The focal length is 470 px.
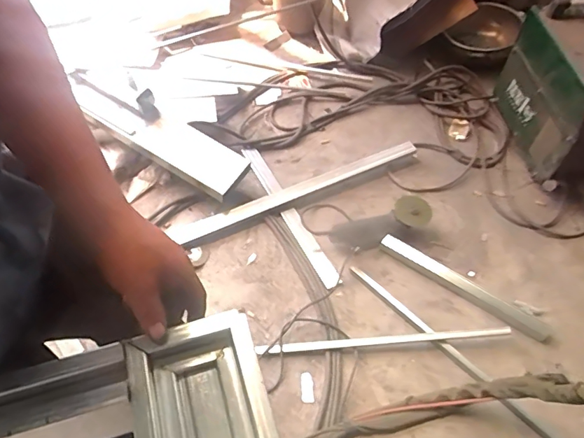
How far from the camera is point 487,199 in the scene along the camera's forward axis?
1.616 m

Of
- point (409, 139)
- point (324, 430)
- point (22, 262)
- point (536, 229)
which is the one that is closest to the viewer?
point (22, 262)

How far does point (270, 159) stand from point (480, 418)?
102.4 centimetres

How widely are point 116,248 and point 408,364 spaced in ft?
3.366

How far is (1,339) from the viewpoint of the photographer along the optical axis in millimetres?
477

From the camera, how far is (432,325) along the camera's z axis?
130.0 cm

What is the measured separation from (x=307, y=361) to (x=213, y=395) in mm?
825

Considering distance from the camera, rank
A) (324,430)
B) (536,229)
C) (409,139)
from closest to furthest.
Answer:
1. (324,430)
2. (536,229)
3. (409,139)

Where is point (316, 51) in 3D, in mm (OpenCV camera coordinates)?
(107, -740, 2075)

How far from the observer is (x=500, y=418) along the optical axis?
1178 mm

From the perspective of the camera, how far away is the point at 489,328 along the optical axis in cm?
130.5

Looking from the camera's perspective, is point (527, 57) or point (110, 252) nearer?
point (110, 252)

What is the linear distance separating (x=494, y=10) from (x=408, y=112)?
0.707m

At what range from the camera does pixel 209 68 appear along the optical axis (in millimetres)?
2081

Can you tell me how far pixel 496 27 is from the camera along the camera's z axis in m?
2.087

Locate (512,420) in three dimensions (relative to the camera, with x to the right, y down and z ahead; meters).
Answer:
(0.550, 0.504, 1.174)

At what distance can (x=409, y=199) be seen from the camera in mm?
1507

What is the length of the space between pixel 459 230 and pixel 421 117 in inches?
21.00

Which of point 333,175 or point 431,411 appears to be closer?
point 431,411

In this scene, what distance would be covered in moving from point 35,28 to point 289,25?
188.6 centimetres

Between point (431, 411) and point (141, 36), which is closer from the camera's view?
point (431, 411)

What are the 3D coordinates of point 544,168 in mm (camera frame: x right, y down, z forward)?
(830, -167, 1546)

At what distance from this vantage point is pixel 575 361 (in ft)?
4.286
